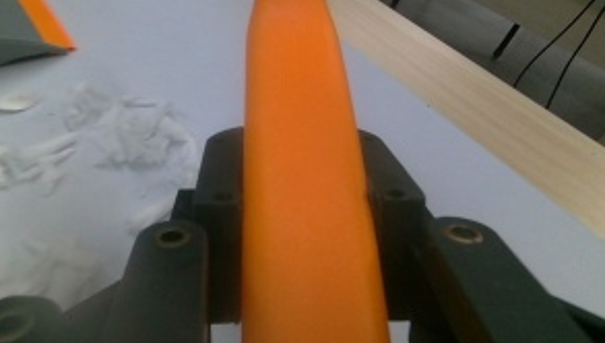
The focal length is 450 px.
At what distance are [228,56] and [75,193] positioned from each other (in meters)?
0.12

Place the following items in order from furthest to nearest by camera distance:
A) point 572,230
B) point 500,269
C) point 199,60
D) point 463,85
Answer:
point 463,85 > point 199,60 > point 572,230 > point 500,269

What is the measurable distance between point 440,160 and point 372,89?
0.06 metres

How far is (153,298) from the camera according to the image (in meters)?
0.06

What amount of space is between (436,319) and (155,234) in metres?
0.04

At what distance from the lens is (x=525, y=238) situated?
0.22 metres

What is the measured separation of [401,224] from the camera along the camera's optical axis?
79mm

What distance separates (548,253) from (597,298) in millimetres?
24

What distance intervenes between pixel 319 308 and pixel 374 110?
0.20 meters

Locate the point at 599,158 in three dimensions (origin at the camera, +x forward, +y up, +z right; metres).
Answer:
(0.309, 0.010, 0.188)

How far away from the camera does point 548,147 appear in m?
0.30

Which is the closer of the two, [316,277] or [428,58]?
[316,277]

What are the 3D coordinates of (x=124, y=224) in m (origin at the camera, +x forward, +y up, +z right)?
(0.182, -0.022, -0.074)

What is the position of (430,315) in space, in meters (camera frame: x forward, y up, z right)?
(0.071, -0.021, 0.019)

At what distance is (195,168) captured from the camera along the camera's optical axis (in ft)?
0.68

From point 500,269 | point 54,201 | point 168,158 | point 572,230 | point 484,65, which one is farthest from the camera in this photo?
point 484,65

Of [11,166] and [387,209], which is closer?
[387,209]

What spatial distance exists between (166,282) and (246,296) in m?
0.02

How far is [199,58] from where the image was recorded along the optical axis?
261mm

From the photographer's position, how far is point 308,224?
74mm

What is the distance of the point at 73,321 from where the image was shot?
6.0cm

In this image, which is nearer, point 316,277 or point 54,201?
point 316,277

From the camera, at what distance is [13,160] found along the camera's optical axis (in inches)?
7.46
